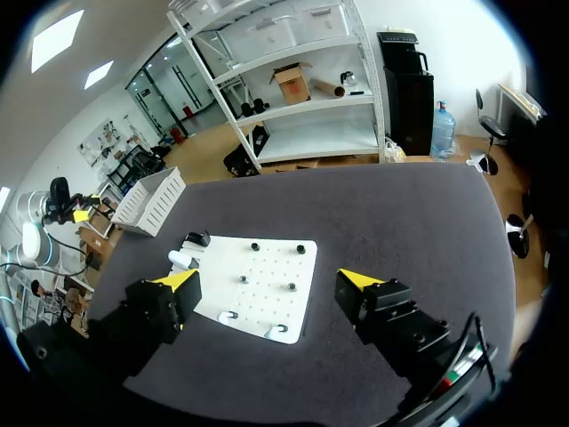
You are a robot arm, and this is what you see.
**Using depth, how far is the board at pixel x=268, y=288 from point x=215, y=286?**
around 3.9 inches

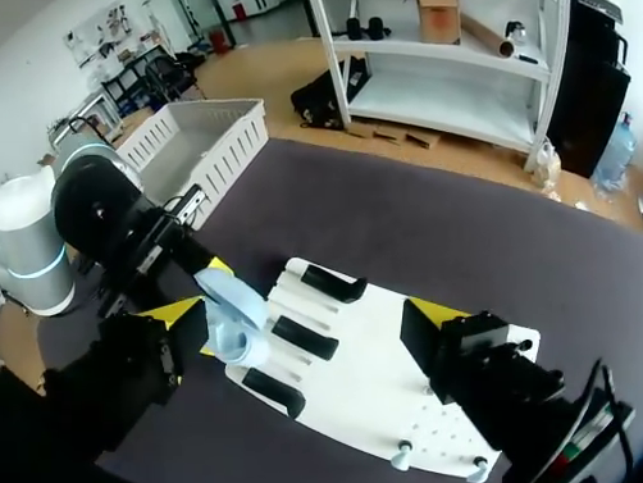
**Using depth, how far is point x=201, y=237 from point x=99, y=72?**
around 160.8 inches

